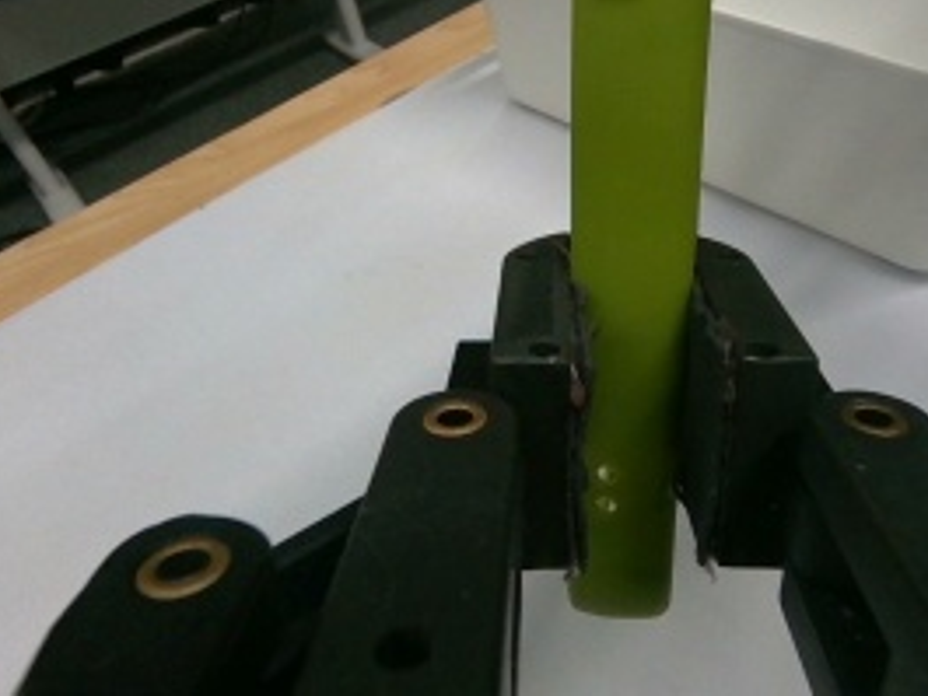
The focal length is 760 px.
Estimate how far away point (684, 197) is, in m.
0.088
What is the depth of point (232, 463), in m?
0.288
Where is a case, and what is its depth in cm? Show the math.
Location: (642, 208)
Opposite edges: (573, 234), (695, 238)
Size in the image = √((695 − 573)² + (238 − 234)²) = 122 px
True size ≈ 1.4 cm
Depth = focal length × true size / size in the image = 760 × 1.4 / 122 = 8.7 cm
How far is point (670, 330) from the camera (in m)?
0.091
